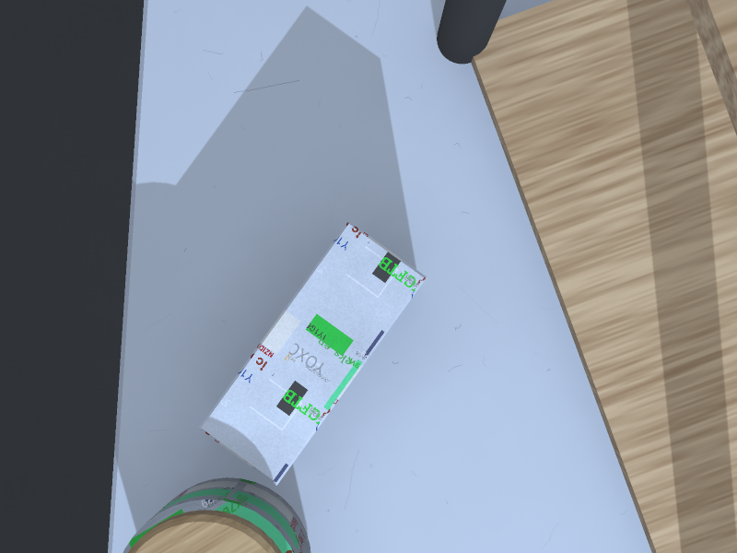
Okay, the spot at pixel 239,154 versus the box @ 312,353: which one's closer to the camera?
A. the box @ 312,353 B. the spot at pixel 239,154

A

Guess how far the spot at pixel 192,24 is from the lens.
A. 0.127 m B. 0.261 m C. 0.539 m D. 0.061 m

C

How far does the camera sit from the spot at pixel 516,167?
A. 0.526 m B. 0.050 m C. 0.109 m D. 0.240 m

A

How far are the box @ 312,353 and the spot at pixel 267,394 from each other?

0.021 m

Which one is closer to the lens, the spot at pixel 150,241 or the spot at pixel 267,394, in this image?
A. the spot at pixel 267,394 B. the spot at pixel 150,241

A

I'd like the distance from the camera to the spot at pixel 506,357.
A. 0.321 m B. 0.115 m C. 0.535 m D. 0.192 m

C

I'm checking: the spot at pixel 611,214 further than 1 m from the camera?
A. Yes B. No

B

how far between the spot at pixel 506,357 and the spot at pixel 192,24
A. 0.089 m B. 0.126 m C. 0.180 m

C

